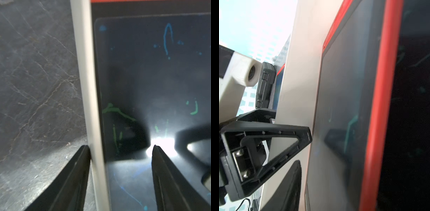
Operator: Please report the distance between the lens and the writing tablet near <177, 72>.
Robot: 0.087 metres
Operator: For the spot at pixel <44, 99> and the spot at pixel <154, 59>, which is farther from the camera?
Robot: the spot at pixel <44, 99>
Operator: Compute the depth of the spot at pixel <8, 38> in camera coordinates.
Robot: 0.097 metres
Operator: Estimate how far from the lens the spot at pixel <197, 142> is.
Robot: 0.095 metres
